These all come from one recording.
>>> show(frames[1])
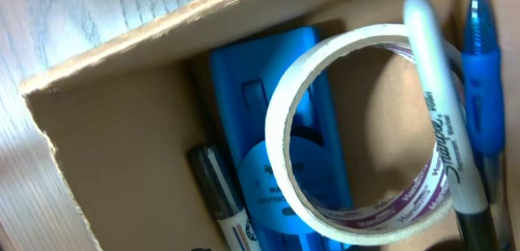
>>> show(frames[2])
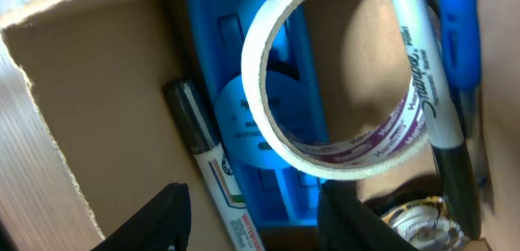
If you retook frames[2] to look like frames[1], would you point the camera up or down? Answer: up
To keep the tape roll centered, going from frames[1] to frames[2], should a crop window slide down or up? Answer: up
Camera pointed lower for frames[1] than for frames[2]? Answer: no
